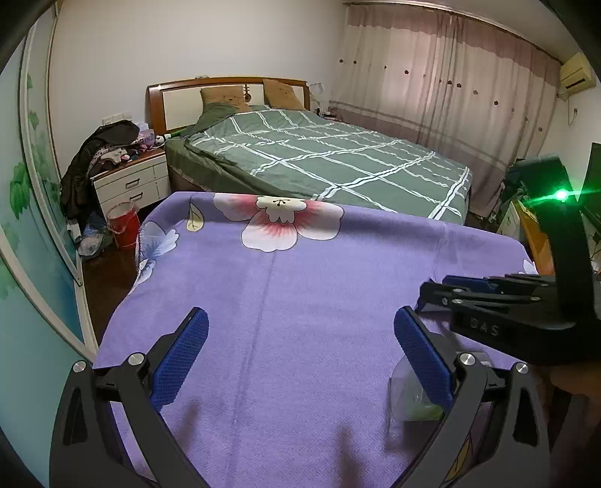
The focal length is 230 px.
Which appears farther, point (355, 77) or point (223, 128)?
point (355, 77)

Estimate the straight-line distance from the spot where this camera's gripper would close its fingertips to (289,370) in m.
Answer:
0.061

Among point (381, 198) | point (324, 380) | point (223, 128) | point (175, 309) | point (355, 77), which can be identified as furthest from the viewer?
point (355, 77)

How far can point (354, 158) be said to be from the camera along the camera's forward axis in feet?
3.851

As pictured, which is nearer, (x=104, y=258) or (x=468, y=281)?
(x=468, y=281)

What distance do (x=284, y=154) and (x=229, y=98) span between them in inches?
43.81

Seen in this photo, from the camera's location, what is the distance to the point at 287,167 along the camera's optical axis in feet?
3.098

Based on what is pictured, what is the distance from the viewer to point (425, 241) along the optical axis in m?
0.284

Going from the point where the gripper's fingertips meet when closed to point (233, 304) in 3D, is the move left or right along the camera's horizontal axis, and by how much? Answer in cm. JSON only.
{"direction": "left", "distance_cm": 5.7}

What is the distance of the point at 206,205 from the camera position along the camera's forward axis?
0.289m

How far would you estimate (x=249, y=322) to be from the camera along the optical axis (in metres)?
0.183

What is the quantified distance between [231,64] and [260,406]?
97.14 inches

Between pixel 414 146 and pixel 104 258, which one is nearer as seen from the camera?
pixel 104 258

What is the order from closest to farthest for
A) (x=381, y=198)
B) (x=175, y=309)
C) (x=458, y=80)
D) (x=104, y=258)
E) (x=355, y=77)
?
(x=175, y=309) < (x=381, y=198) < (x=104, y=258) < (x=458, y=80) < (x=355, y=77)

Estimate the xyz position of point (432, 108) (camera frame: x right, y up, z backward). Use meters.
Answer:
(1.601, 1.663, -2.050)

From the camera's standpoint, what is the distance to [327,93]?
272.3 cm

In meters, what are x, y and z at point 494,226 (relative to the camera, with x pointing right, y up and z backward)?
(2.257, 0.244, -1.939)

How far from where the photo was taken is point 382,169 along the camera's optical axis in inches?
42.45

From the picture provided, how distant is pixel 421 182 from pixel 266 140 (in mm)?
932

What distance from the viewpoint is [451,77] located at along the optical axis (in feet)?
5.471

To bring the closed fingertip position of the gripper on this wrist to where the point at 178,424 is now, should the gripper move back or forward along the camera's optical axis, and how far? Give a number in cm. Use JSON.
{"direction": "back", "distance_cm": 2.4}

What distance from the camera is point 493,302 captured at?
10.1cm

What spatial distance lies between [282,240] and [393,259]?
0.135 m

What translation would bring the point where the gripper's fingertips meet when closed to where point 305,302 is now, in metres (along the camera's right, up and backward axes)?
(0.007, -0.015, -0.076)

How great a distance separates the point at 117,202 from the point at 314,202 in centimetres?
157.7

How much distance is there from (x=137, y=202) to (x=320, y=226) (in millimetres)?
1602

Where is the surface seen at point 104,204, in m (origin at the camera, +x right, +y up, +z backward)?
(-1.307, 0.292, -1.130)
